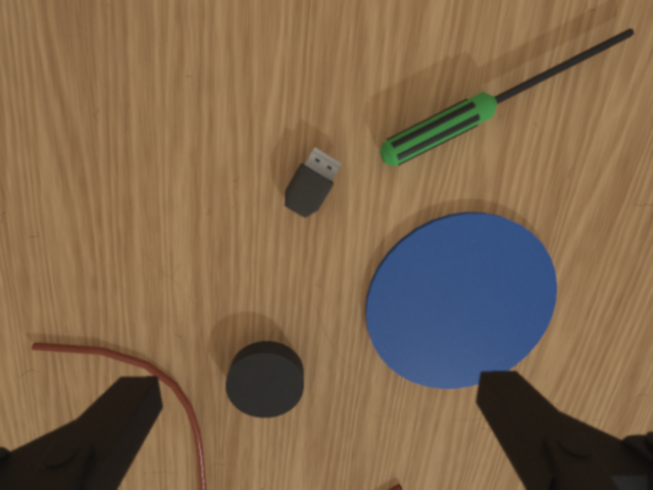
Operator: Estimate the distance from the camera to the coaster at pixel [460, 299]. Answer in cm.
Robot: About 18.7 centimetres.
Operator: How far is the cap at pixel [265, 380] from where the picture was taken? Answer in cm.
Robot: About 18.5 centimetres.
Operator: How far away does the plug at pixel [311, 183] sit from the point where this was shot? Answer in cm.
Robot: About 15.7 centimetres.
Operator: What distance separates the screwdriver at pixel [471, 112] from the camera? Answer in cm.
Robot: About 15.1 centimetres.
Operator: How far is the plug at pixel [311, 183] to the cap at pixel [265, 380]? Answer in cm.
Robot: About 10.4 centimetres.
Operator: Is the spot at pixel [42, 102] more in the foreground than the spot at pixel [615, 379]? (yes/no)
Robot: Yes.
